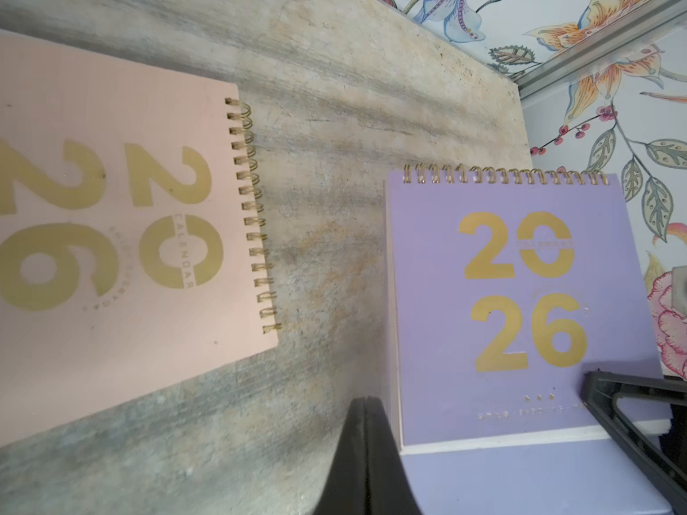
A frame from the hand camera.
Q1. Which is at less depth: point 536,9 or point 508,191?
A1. Point 508,191.

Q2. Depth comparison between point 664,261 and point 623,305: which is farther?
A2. Point 664,261.

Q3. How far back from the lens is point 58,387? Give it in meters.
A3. Approx. 0.130 m.

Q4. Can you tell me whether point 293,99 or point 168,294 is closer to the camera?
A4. Point 168,294.

